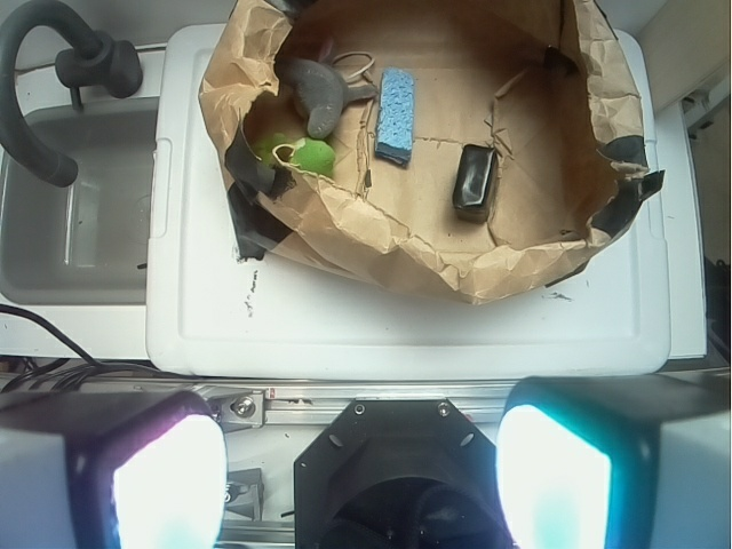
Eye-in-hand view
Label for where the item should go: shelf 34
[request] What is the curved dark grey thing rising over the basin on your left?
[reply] It is a faucet.
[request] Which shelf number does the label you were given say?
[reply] The label says shelf 34.
[request] Is the gap between the camera and the white lid near column 400, row 321 smaller than 0.7 m?
[reply] yes
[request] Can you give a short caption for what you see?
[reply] Open paper bag holding small items beside a sink
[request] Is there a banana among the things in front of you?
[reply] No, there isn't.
